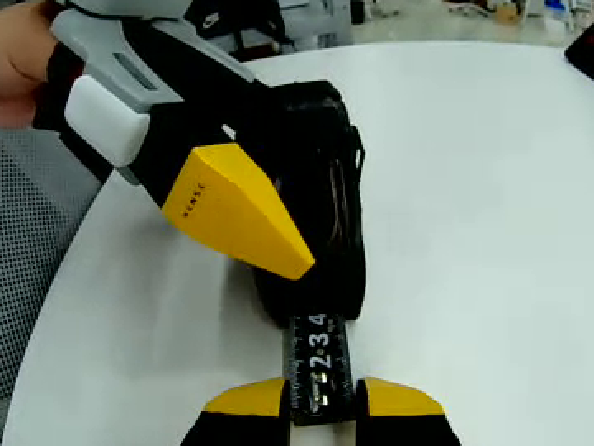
> Estimate, in the real 3D scene, the distance from point 479,192 to point 63,398. I need it in mm. No need to be exact.
Around 275 mm.
> Is point 515,38 farther from the camera than point 479,192, or is it the other way around?
Point 515,38.
> Is point 542,81 more in the foreground than point 246,296?
No.
> Ranking point 63,398 and point 144,68 by distance from the camera, which comes out farther?
Point 63,398.
> Can you tell how far point 474,374 is from the camera in mm? No need to be exact.
Around 124 mm.
